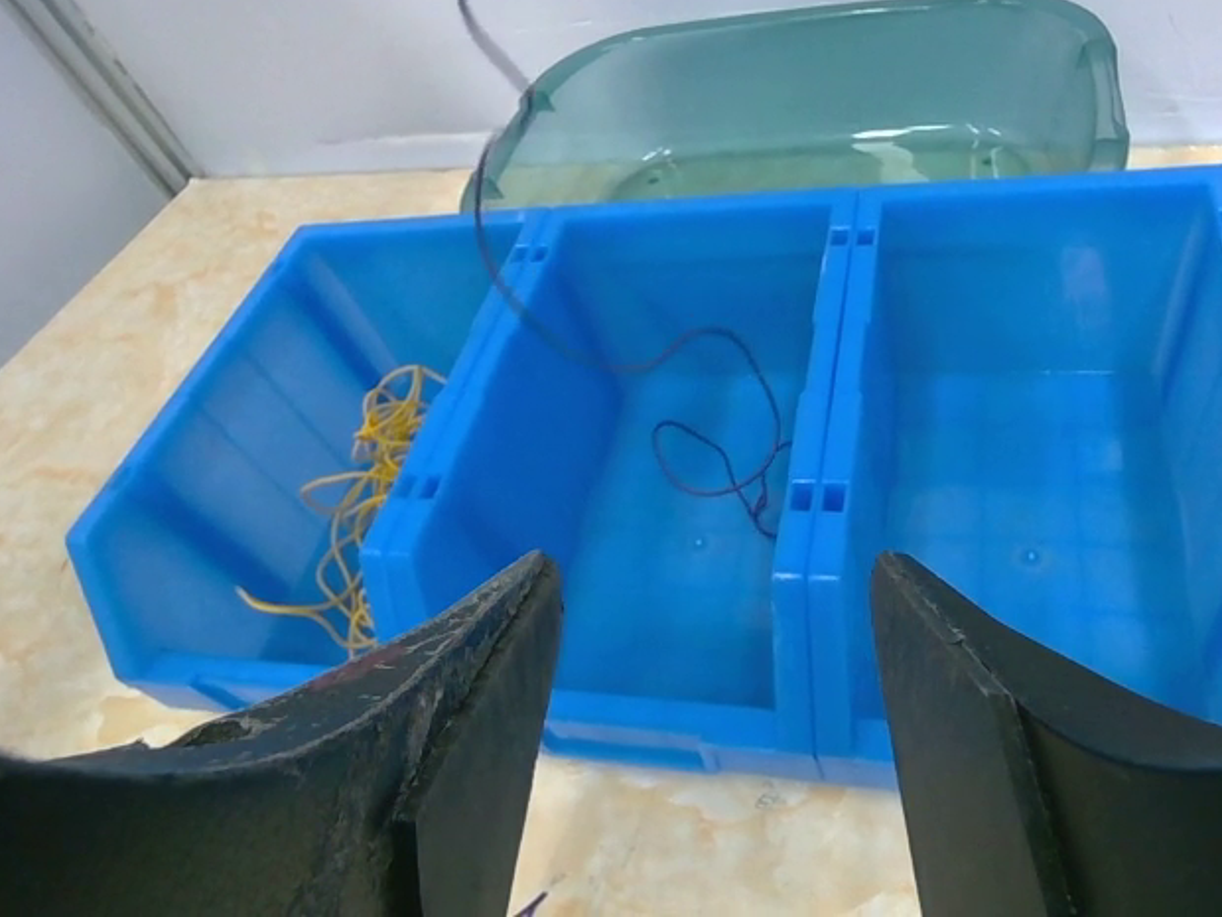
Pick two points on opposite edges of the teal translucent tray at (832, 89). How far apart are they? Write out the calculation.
True span ≈ 36.7 cm
Edges: (514, 114), (1118, 76)
Apparent span = √((1118 - 514)² + (114 - 76)²) = 605 px
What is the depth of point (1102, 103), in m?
0.44
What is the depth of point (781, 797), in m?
0.33
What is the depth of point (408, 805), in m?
0.08
